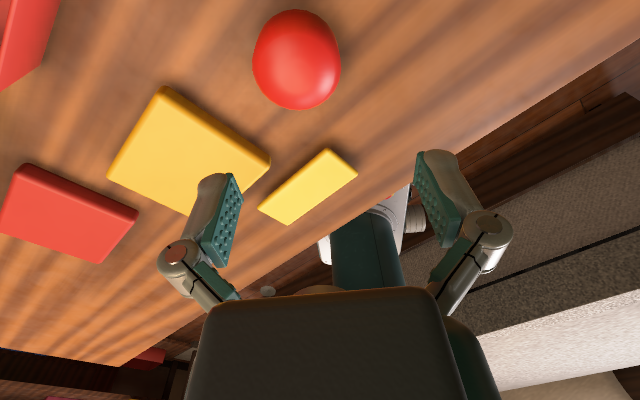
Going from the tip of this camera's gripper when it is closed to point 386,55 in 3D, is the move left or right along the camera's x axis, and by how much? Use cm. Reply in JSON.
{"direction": "right", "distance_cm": 5.4}

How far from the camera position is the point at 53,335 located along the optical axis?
0.657 metres

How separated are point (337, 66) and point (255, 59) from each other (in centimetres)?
6.1

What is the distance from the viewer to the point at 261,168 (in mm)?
306

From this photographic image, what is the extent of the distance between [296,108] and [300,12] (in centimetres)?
6.8

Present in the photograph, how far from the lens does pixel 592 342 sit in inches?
41.78

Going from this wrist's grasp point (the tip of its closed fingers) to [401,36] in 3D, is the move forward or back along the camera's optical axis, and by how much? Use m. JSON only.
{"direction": "forward", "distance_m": 0.121}

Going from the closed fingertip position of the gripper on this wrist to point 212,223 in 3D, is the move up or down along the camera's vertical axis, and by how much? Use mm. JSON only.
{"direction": "down", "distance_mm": 18}

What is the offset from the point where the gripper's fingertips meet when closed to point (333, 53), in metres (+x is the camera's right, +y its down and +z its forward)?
(0.008, -0.096, 0.098)

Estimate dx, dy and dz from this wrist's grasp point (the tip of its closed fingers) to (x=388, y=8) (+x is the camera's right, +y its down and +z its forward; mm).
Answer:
(50, -135, 106)

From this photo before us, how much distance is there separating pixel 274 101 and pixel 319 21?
6.7 centimetres

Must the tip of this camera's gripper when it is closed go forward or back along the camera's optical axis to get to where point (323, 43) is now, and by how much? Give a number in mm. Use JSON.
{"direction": "forward", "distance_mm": 90}

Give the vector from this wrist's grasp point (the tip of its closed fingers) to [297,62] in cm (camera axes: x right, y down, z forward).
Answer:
(-1.8, -8.8, 9.4)

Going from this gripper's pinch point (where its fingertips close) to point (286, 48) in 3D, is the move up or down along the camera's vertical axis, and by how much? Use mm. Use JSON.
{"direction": "up", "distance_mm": 96}

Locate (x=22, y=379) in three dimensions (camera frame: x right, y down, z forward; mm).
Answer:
(-2222, 1340, 2237)

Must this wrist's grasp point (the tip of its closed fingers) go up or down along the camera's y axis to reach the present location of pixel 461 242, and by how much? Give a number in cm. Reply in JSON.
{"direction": "down", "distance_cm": 2.2}

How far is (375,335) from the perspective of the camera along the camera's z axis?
3.6cm

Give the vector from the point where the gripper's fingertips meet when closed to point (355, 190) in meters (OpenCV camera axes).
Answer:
(0.041, -0.002, 0.245)

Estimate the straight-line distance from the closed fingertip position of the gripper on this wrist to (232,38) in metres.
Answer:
0.182

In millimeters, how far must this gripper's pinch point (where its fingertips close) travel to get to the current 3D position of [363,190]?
250
